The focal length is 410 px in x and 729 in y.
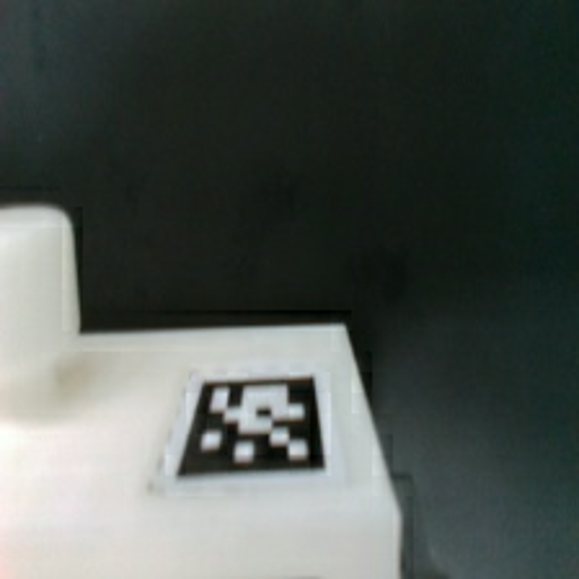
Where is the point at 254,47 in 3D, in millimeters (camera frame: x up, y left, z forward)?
(30, 9, 93)

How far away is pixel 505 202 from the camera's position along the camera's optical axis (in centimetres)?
9.8

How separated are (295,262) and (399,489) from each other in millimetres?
43

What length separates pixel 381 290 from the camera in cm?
10.0

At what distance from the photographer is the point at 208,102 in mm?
94

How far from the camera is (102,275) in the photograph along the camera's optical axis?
0.10 m

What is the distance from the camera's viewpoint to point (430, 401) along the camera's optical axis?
10.3cm

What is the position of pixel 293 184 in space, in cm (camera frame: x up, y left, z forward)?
(1.3, 0.0, 9.6)

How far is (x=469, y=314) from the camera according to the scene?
0.330 feet

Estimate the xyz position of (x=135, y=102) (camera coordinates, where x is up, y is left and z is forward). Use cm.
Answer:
(2.4, 3.6, 9.4)

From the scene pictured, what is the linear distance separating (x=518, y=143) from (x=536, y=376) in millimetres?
33

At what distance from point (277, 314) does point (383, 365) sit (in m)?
0.03

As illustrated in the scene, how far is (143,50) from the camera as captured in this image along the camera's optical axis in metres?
0.09

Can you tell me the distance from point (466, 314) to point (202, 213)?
0.215 ft

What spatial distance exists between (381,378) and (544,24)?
5.9 cm

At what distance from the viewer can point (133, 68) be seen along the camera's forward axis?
0.09 metres

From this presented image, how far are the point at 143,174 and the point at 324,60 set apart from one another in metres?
0.04

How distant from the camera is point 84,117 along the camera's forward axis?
9.4cm
